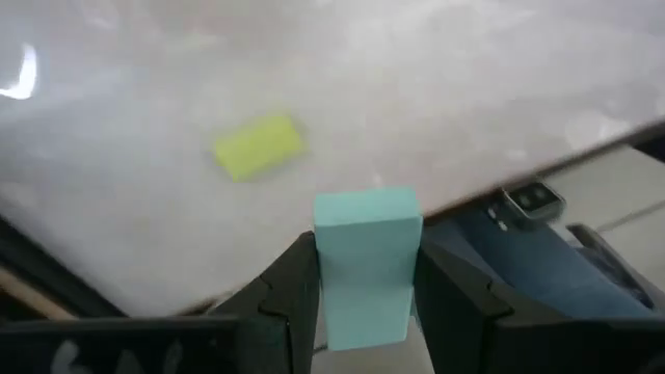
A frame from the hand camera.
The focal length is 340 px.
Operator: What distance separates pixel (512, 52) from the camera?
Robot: 27.8cm or so.
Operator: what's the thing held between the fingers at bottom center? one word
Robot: Block
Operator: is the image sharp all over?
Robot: No, the tabletop and background look blurry.
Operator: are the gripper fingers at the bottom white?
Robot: No, they're black.
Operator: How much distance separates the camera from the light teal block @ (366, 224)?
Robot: It's 8.9cm away.
